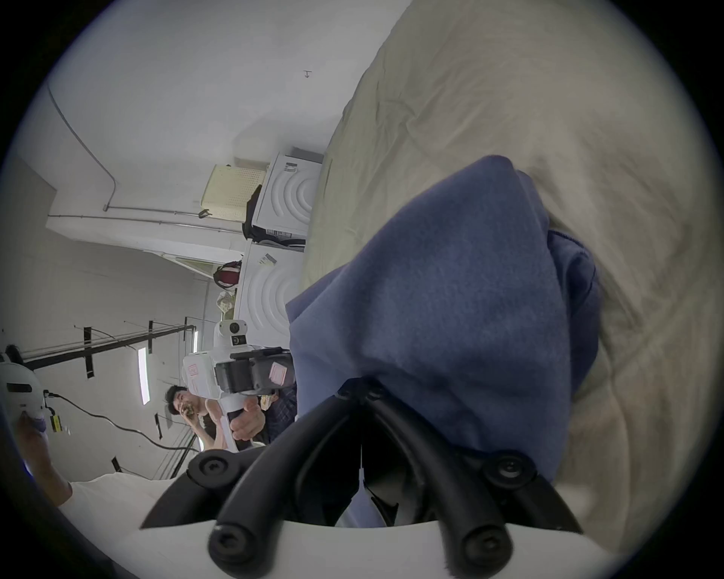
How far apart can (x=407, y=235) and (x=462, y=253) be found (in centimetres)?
2.2

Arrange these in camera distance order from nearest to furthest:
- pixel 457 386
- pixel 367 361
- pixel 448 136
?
pixel 457 386
pixel 367 361
pixel 448 136

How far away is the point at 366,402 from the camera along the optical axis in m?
0.08

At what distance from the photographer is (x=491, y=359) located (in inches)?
2.54

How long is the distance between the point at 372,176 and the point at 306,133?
129.3cm

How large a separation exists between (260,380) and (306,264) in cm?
68.1

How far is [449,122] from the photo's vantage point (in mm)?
118

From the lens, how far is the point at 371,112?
311 mm

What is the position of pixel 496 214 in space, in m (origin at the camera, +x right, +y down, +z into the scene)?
(0.047, -0.026, 0.062)

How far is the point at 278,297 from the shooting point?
1114mm

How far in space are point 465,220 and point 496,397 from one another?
0.223ft

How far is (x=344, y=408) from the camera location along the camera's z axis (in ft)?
0.25

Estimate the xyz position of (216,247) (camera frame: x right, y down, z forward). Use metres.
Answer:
(-1.431, -0.419, 1.761)

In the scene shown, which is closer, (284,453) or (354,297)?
(284,453)

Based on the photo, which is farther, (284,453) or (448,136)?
(448,136)

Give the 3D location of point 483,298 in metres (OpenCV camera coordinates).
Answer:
(0.041, 0.003, 0.065)

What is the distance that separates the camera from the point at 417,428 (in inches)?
2.42

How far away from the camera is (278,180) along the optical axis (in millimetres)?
1166

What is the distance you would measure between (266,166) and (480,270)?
1938 millimetres

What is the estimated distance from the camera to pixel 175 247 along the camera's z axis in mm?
1746

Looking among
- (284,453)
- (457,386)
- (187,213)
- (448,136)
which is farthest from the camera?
(187,213)

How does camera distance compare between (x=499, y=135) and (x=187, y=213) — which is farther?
(x=187, y=213)
